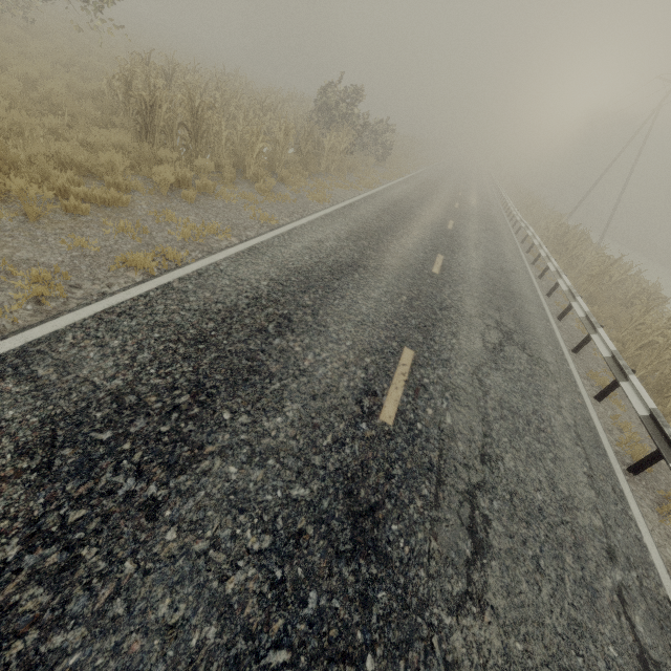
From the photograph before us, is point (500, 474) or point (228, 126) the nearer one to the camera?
point (500, 474)

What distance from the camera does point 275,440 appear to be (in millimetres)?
3291

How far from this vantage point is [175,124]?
29.6ft

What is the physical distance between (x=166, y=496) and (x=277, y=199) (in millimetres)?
8793

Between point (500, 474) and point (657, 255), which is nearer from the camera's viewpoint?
point (500, 474)

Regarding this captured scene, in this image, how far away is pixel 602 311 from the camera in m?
11.6

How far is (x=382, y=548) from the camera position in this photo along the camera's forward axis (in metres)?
2.84

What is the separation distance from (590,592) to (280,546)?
3.14m

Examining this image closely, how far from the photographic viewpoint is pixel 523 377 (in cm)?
617

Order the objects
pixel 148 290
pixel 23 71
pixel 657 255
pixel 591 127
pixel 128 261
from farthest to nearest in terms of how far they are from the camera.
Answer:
1. pixel 591 127
2. pixel 657 255
3. pixel 23 71
4. pixel 128 261
5. pixel 148 290

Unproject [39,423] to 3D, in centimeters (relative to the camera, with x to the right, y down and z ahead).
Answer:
(-240, 71, 272)

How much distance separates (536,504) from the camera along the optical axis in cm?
389

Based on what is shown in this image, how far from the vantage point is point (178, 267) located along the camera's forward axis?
5.22 m

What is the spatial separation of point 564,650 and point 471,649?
94 centimetres

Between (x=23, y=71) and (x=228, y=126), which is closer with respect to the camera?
(x=23, y=71)

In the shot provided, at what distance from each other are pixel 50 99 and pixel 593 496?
14092 mm

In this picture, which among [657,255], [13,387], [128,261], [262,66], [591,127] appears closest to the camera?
[13,387]

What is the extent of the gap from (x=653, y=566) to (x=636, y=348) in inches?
301

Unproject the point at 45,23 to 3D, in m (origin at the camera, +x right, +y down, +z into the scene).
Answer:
(-14.34, -15.43, 16.59)

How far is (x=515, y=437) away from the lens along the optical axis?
4.70 m

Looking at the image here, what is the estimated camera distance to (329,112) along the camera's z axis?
17281mm

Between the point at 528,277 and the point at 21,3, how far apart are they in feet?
96.3
